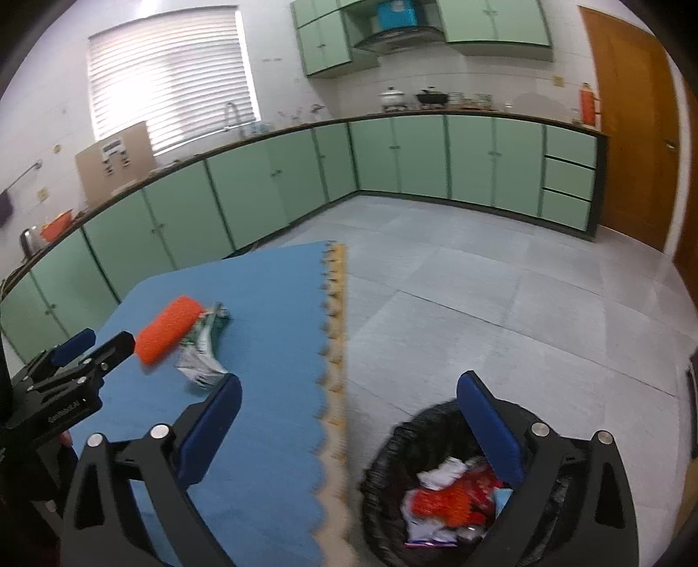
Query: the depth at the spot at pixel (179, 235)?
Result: 1.336 m
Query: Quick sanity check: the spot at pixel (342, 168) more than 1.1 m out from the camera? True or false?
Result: true
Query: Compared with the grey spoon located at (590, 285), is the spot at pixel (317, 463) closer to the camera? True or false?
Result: grey spoon not visible
